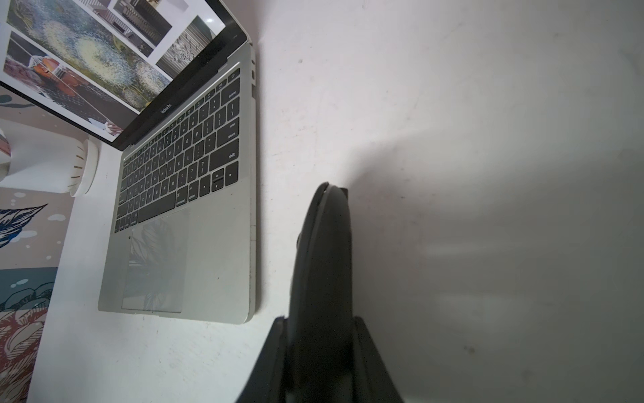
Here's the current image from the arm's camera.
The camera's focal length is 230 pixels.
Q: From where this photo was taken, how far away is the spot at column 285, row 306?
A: Looks like 138 millimetres.
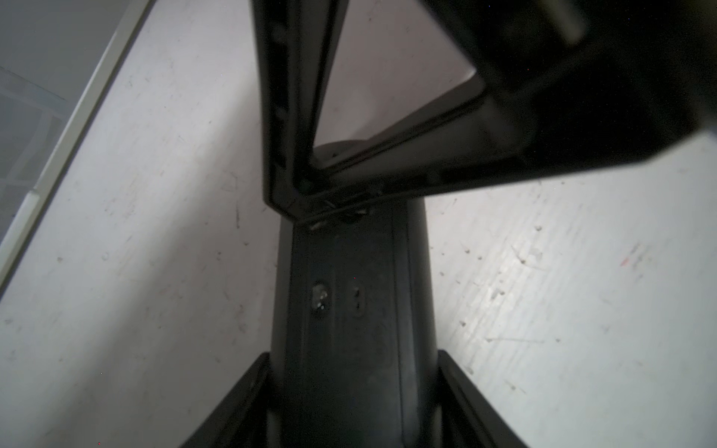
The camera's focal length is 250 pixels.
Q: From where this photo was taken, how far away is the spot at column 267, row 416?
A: Looks like 74 millimetres.
